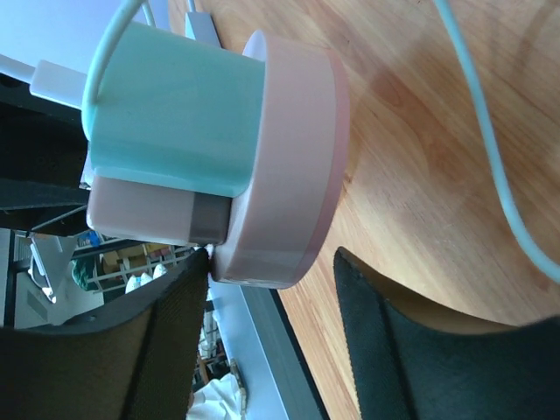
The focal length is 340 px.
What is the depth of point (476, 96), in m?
0.109
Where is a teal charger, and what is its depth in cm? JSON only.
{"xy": [171, 117], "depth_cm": 8.9}
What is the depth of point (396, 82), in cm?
14.3
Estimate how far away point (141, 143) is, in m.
0.088
